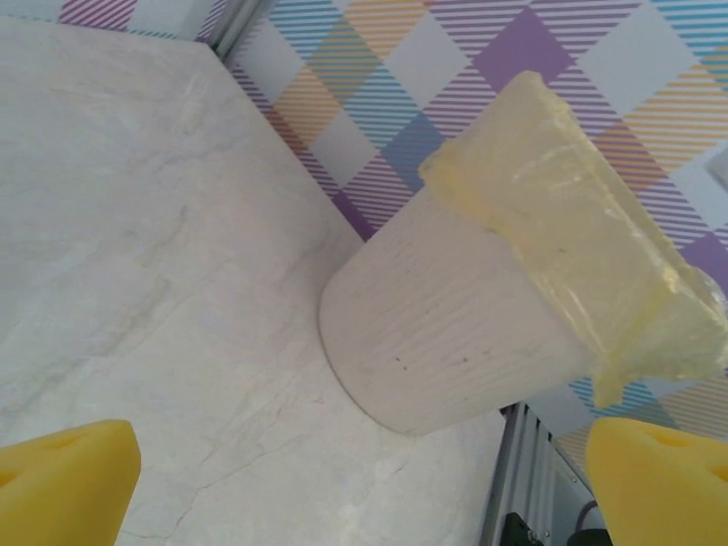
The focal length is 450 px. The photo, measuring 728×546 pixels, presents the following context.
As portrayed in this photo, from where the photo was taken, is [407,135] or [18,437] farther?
[407,135]

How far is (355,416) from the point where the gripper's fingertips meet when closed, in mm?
369

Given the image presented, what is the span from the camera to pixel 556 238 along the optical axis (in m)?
0.303

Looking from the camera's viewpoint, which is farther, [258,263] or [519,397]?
[258,263]

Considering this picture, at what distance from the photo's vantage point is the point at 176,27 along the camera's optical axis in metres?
0.610

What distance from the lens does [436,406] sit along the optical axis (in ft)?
1.387

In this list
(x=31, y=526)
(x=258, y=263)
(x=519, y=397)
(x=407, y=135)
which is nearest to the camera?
(x=31, y=526)

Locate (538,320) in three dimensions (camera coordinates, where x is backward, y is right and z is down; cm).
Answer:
(-33.0, 13.4, 3.4)

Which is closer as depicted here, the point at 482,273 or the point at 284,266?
the point at 482,273

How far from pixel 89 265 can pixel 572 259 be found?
357 mm

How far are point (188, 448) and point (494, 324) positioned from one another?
0.246 m

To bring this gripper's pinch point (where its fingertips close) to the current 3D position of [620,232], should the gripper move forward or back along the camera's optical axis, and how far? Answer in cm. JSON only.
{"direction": "forward", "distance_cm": 18.7}

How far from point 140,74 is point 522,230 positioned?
0.463 m

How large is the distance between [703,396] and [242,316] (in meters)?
0.617

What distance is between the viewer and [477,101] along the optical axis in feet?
1.934

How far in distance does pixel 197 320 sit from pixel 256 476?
13.7cm

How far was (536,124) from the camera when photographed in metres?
0.309

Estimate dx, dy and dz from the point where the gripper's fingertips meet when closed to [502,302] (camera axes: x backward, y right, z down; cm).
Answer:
(-24.5, 10.9, -1.4)

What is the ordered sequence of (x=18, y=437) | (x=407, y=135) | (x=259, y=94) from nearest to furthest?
(x=18, y=437)
(x=407, y=135)
(x=259, y=94)

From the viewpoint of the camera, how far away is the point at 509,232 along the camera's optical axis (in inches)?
12.68

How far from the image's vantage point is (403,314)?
0.398 meters

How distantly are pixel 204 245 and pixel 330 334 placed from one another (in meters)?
0.155

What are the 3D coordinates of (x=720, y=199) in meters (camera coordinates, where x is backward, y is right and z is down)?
(-0.516, 0.424, -0.087)

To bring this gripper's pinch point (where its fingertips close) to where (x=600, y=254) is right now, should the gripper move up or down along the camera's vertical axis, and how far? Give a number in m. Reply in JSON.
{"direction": "up", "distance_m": 0.048}

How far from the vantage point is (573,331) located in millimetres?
323

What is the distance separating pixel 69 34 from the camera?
469mm

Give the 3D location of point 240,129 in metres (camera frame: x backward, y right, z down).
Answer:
(-0.590, -0.155, -0.193)
